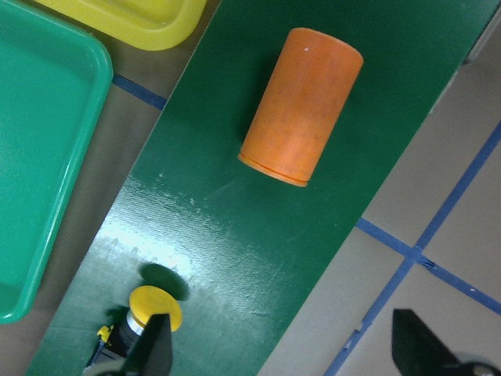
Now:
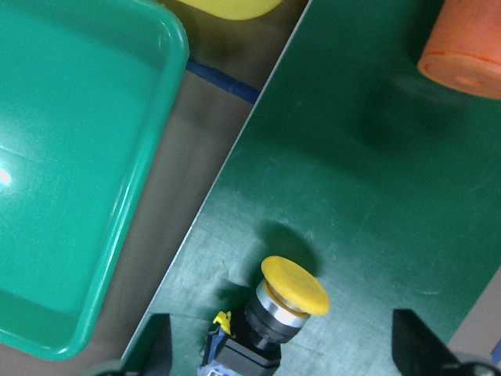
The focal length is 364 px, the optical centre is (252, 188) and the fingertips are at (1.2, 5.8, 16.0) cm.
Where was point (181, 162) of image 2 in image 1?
[110, 159]
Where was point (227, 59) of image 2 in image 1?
[149, 77]
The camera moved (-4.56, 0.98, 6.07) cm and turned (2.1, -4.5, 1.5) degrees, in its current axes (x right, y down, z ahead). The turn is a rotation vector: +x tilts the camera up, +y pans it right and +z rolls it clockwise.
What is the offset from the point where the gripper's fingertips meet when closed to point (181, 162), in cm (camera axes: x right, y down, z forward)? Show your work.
Same point in image 1: (110, 159)
Lens distortion: small
Without the rotation = (110, 159) rotated by (-2.1, 4.5, -1.5) degrees = (142, 176)
Parallax in x = 142 - 181 = -39 px
Pixels from centre = 142 - 252 = -110 px
Depth = (focal length * move right - pixels from centre * move ahead) / parallax = (364 * (-4.56) - (-110) * 6.07) / (-39) = (-1659.84 - (-667.7)) / (-39) = -992.14 / (-39) = 25.4 cm
Right of the camera = (x - centre x) * depth / focal length = (181 - 252) * 25.4 / 364 = -5.0 cm
Down from the camera = (y - centre y) * depth / focal length = (162 - 188) * 25.4 / 364 = -1.8 cm
From the fingertips = (right, down, depth) - fingertips = (-5.0, -1.8, 25.4) - (1.2, 5.8, 16.0) = (-6.2, -7.6, 9.4) cm
Between the fingers? no
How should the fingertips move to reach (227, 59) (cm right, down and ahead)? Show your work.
Same point in image 1: (149, 77)
Lens distortion: small
Without the rotation = (149, 77) rotated by (-2.1, 4.5, -1.5) degrees = (178, 96)
Parallax in x = 178 - 227 = -49 px
Pixels from centre = 178 - 252 = -74 px
Depth = (focal length * move right - pixels from centre * move ahead) / parallax = (364 * (-4.56) - (-74) * 6.07) / (-49) = (-1659.84 - (-449.18)) / (-49) = -1210.66 / (-49) = 24.7 cm
Right of the camera = (x - centre x) * depth / focal length = (227 - 252) * 24.7 / 364 = -1.7 cm
Down from the camera = (y - centre y) * depth / focal length = (59 - 188) * 24.7 / 364 = -8.8 cm
From the fingertips = (right, down, depth) - fingertips = (-1.7, -8.8, 24.7) - (1.2, 5.8, 16.0) = (-2.9, -14.6, 8.7) cm
Between the fingers? no
